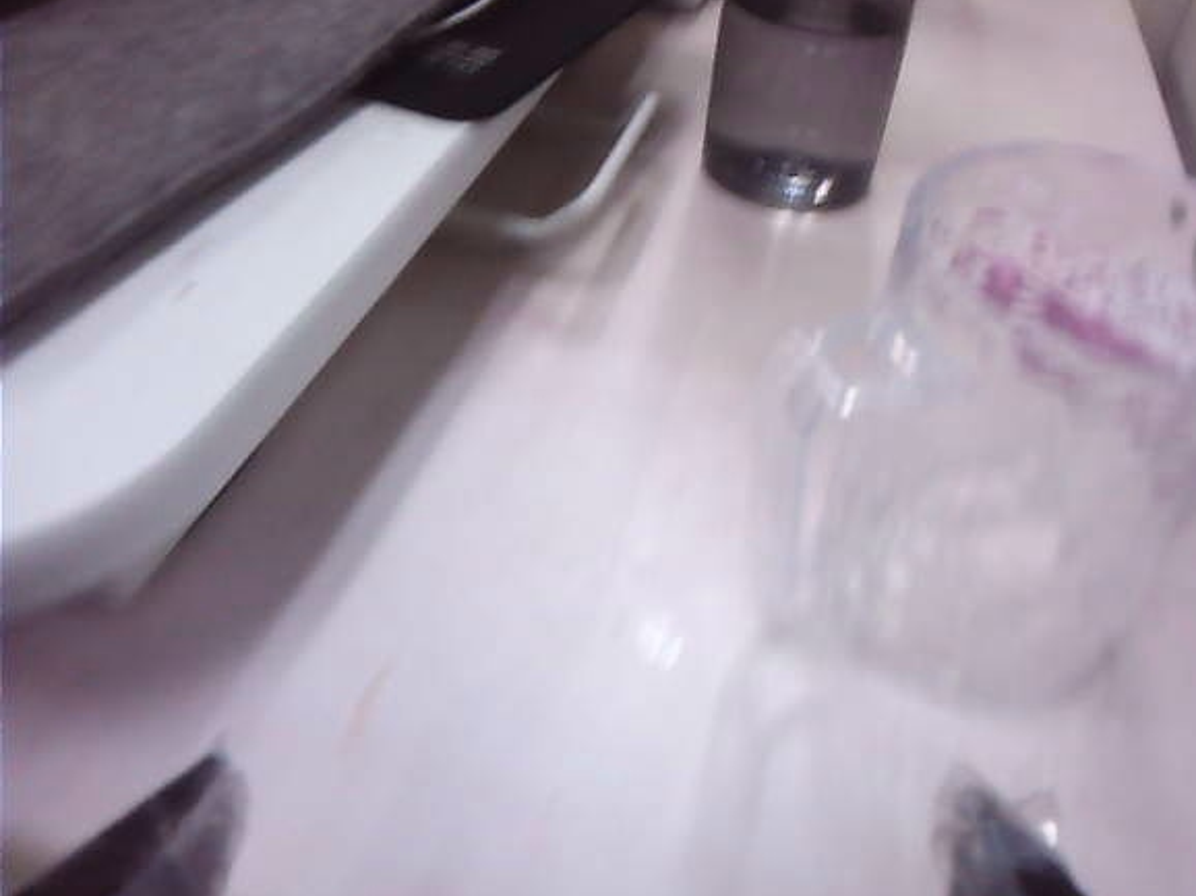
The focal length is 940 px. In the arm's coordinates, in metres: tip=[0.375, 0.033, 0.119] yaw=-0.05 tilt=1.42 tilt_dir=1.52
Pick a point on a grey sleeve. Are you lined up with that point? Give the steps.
Grey sleeve: pixel (145, 102)
Where the gripper would land, going straight down: below the picture
Gap right in the picture ≈ -0.130 m
Gap up in the picture ≈ 0.188 m
Picture right, in the arm's axes = (cos(yaw), sin(yaw)) = (cos(-0.05), sin(-0.05)) = (0.999, -0.050)
Picture up, in the arm's axes = (-sin(yaw), cos(yaw)) = (0.050, 0.999)
Move = gap right · picture right + gap up · picture up = -0.130 · (0.999, -0.050) + 0.188 · (0.050, 0.999) = (-0.120, 0.194) m
Target = tip + move = (0.375, 0.033) + (-0.120, 0.194) = (0.255, 0.227) m
Length of the move = √((-0.120)² + 0.194²) = 0.228 m
Lined up (within 0.02 m)? 0.228 ≥ 0.02, so no
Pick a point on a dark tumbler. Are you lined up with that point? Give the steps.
Dark tumbler: pixel (805, 61)
Where the gripper would land, going straight down: below the picture
Gap right in the picture ≈ 0.054 m
Gap up in the picture ≈ 0.308 m
Picture right, in the arm's axes = (cos(yaw), sin(yaw)) = (cos(-0.05), sin(-0.05)) = (0.999, -0.050)
Picture up, in the arm's axes = (-sin(yaw), cos(yaw)) = (0.050, 0.999)
Move = gap right · picture right + gap up · picture up = 0.054 · (0.999, -0.050) + 0.308 · (0.050, 0.999) = (0.069, 0.305) m
Target = tip + move = (0.375, 0.033) + (0.069, 0.305) = (0.444, 0.338) m
Length of the move = √(0.069² + 0.305²) = 0.313 m
Lined up (within 0.02 m)? 0.313 ≥ 0.02, so no
